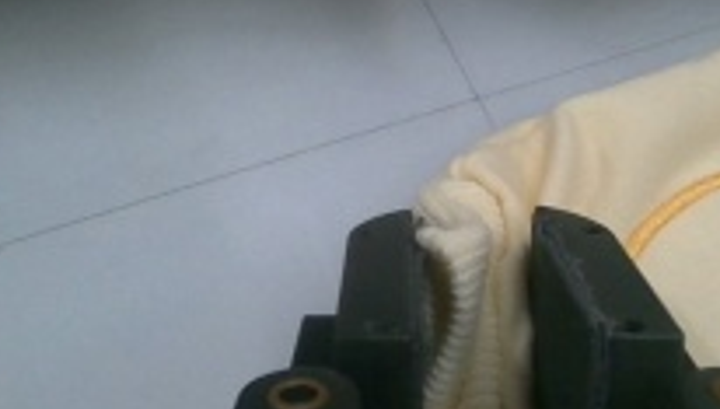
### What's the z-distance of the ribbed cuff seen at (459, 239) from the camera? Roughly is fine.
I'd estimate 95 mm.

### Depth check: which is nearer the camera, the spot at (1, 5) or the spot at (166, 235)?
I'd say the spot at (166, 235).

### What's the distance from my viewpoint to the spot at (36, 176)? Roughly is fine.
Approximately 165 mm.

### Guess how far the spot at (484, 190) is from the lens. Roughly is fine.
Its depth is about 99 mm.

### Could you check which is nearer to the camera, the spot at (543, 159) or the spot at (260, 263)?
The spot at (543, 159) is closer to the camera.

### camera to the spot at (200, 92) distance pls
Roughly is fine.
Somewhere near 173 mm.

### Estimate how far the spot at (543, 159) lies from the ribbed cuff seen at (459, 239) in the physical scene. Roughly is fine.
22 mm

### Could you work out the distance between the spot at (36, 176) and the spot at (484, 190)? Roughly is fine.
Looks like 107 mm.

